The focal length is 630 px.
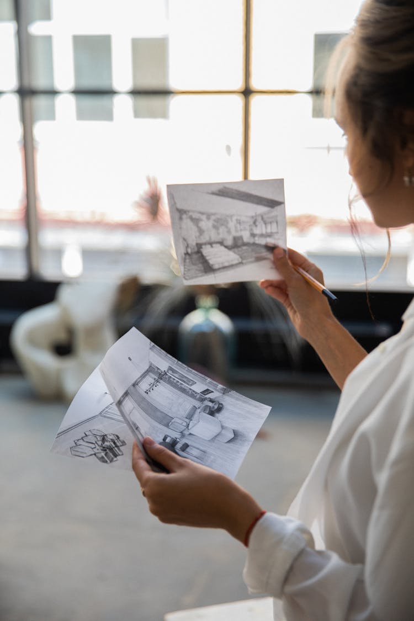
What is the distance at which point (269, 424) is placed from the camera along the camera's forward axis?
9.61 feet

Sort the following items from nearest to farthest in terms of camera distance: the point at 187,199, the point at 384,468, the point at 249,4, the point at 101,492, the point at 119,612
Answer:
the point at 384,468, the point at 187,199, the point at 119,612, the point at 101,492, the point at 249,4

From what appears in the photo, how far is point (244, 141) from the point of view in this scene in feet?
10.8

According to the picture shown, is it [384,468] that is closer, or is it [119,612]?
[384,468]

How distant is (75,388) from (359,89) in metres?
2.62

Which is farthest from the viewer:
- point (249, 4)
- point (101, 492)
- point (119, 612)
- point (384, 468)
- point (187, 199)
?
point (249, 4)

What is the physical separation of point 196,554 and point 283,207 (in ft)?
4.25

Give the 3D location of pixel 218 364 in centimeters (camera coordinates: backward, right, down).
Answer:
(-309, 6, 27)

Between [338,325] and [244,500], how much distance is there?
1.34ft

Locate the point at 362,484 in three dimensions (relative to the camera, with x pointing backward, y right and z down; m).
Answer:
(-0.68, 0.17, 0.19)

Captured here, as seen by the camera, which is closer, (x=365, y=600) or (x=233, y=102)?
(x=365, y=600)

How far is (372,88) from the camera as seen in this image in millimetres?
688

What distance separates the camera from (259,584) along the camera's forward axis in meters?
0.73

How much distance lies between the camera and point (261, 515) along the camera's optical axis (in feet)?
2.47

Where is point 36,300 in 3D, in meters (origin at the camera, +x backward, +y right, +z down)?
(-3.68, -1.00, -0.06)

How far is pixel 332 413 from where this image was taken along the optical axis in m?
3.02

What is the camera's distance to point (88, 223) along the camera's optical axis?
3.61 meters

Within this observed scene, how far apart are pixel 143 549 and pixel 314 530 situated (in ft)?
4.29

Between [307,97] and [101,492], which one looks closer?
[101,492]

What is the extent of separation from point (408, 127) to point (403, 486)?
0.38m

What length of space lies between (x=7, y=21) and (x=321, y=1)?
1675 millimetres

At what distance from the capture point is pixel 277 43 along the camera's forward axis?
3205 mm

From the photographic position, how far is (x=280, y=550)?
72 cm
